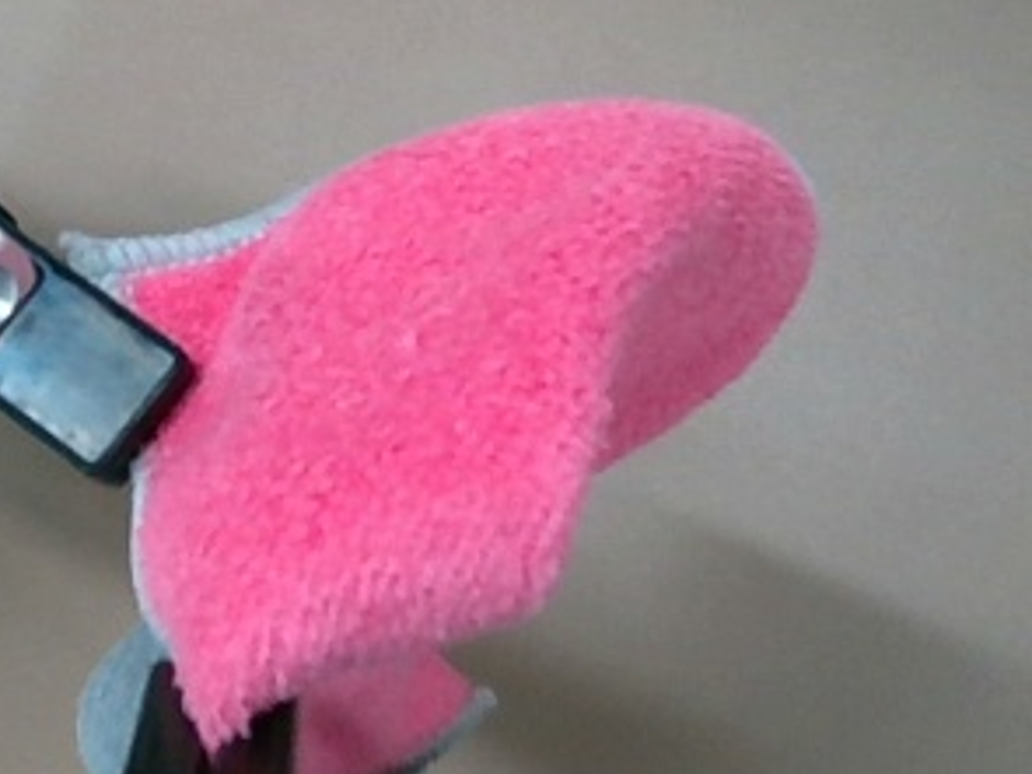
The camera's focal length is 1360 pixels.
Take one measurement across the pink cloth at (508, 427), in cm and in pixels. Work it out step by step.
Actual span: about 8.7 cm
Edges: (132, 539), (759, 353)
Apparent span = sqrt((759 - 132)^2 + (539 - 353)^2) = 654 px
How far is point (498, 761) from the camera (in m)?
0.486
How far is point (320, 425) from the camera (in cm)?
15.4
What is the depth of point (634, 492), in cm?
49.2
